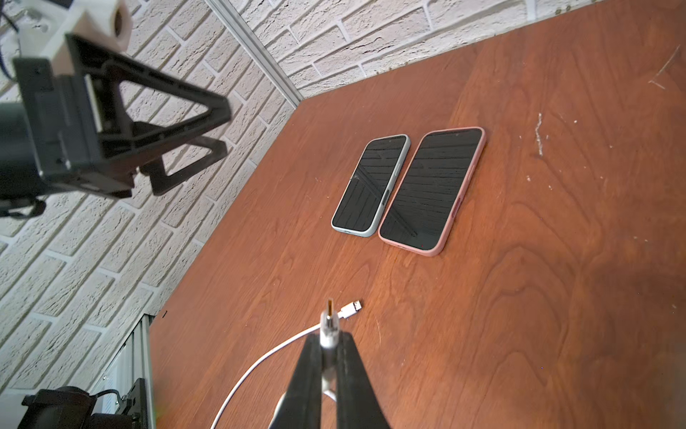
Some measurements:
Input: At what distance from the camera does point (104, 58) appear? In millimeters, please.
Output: Around 136 millimeters.
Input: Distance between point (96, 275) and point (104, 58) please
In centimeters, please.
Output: It comes to 64 centimeters.
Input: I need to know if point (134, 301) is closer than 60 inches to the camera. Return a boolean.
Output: True
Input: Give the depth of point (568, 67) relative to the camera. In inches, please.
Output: Its depth is about 10 inches.
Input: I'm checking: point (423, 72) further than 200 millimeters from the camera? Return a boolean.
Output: True
